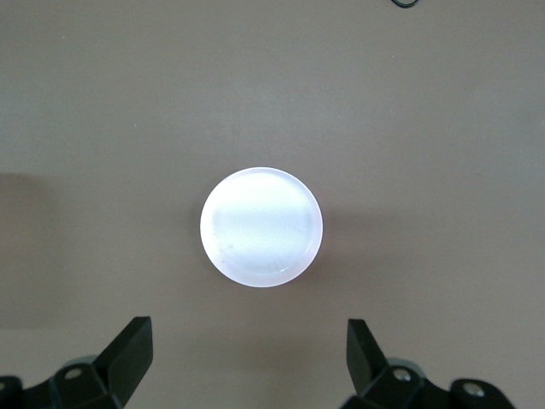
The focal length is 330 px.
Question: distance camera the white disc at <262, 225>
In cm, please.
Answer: Looks like 51.6 cm.

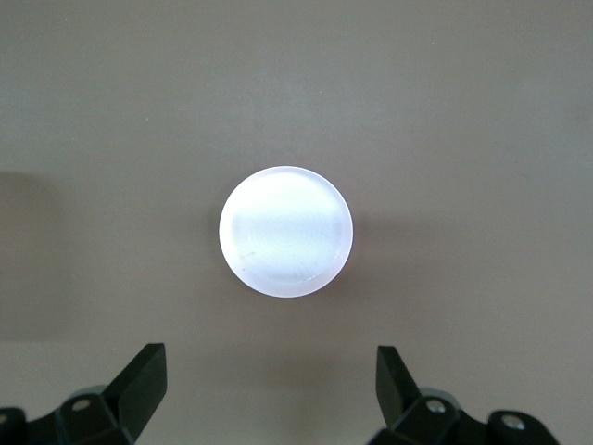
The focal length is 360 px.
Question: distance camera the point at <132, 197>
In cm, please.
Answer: Looks like 51.1 cm.

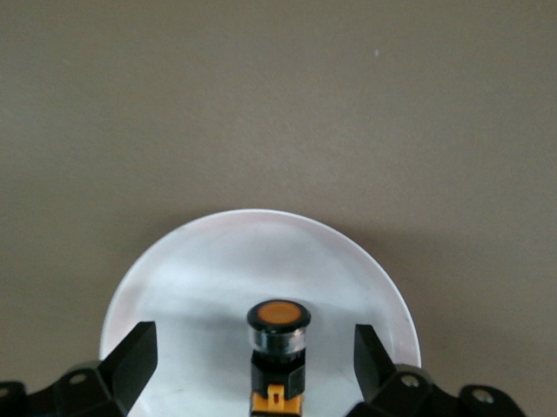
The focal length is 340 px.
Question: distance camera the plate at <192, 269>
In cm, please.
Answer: Looks like 20.4 cm.

